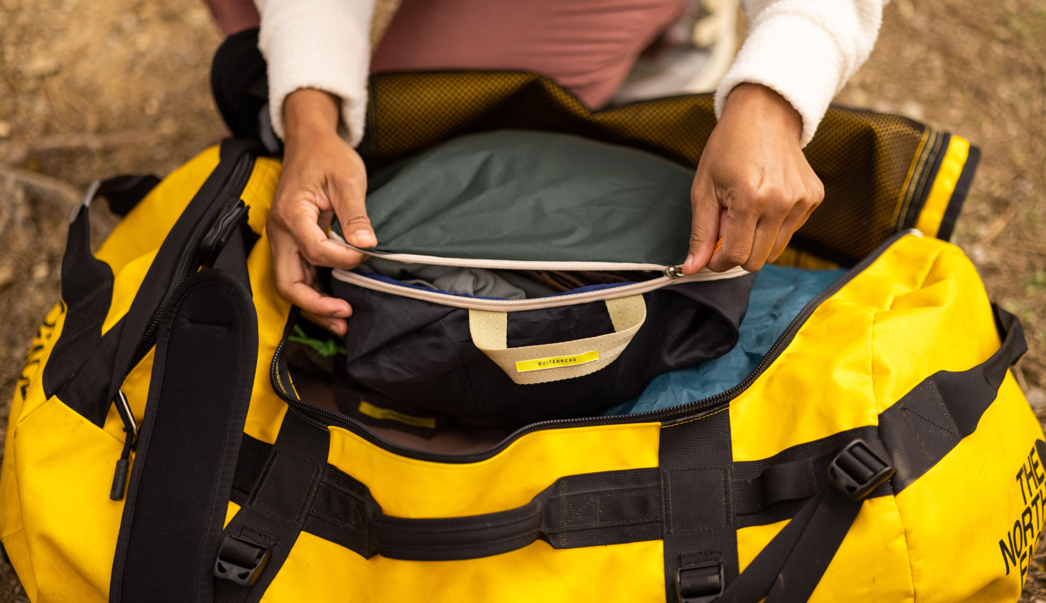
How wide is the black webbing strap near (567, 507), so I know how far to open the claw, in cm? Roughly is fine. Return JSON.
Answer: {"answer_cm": 5}
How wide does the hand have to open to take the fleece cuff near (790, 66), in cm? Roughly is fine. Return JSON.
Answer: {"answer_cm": 10}
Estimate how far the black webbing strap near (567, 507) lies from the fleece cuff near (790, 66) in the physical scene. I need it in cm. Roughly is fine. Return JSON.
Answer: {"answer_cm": 37}
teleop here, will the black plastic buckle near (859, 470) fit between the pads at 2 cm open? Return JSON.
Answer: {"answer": false}
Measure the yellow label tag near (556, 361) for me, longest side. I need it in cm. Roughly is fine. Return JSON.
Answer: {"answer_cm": 6}
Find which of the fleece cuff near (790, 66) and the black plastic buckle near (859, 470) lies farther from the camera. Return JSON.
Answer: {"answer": "fleece cuff"}
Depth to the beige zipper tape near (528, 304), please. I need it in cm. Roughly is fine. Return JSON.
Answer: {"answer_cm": 54}
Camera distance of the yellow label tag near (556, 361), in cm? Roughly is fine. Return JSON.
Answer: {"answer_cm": 55}
